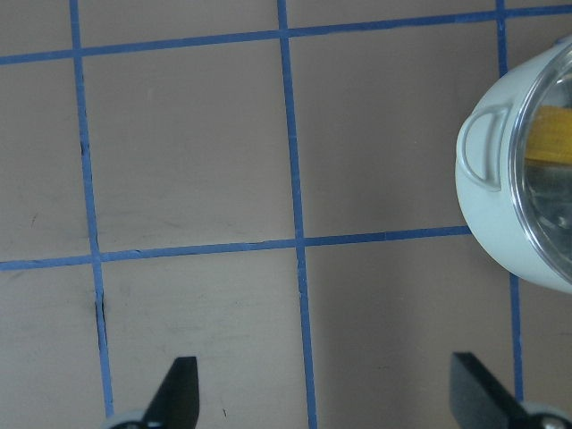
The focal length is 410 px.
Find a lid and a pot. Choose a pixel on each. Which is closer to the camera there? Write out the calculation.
Lid: pixel (541, 145), depth ≈ 37.2 cm
Pot: pixel (513, 169), depth ≈ 33.2 cm
Compare the depths: 33.2 < 37.2
Answer: pot
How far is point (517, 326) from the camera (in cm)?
47.0
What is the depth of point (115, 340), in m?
0.49
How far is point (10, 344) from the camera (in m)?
0.49
